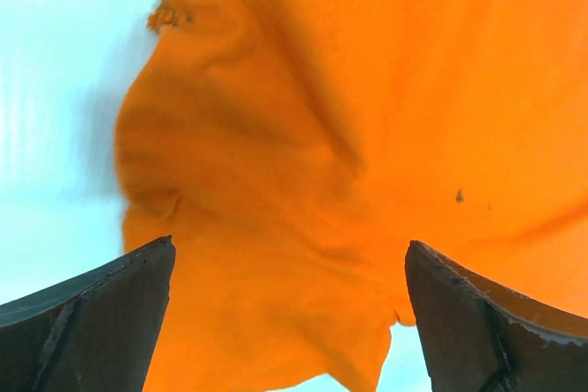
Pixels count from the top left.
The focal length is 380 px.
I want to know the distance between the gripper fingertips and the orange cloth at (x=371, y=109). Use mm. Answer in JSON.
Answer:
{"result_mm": 80}
